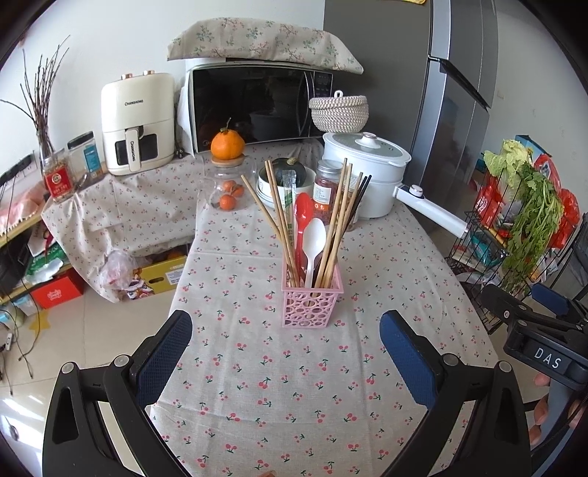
Taking depth into account, the point at (354,379) and the point at (159,268) are 0.650 m apart.
The distance from the camera to the point at (160,318) is 0.644 m.
Between the point at (354,379) and the point at (168,192), the object deeper in the scene is the point at (168,192).
Comparing the point at (134,162) and the point at (168,409), the smaller distance from the camera belongs to the point at (168,409).
The distance from the camera to the point at (347,83) is 0.726 m.
